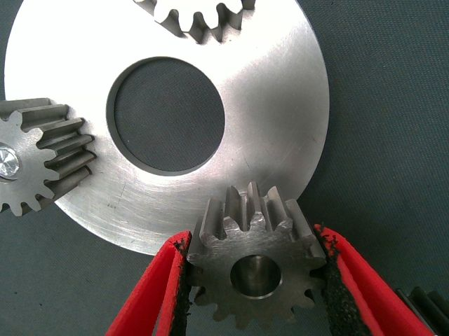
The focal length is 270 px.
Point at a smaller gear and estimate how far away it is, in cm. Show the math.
Position in the image: (257, 273)
Edges: (237, 191), (271, 322)
Span in pixels = sqrt((271 - 237)**2 + (322 - 191)**2) = 135 px
True span ~ 4.3 cm
Depth = focal length * true span / span in pixels = 270 * 4.3 / 135 = 8.6 cm
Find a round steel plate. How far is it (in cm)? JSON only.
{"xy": [280, 104], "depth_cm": 11.1}
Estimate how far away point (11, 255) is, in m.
0.14
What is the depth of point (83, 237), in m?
0.14
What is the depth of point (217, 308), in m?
0.08
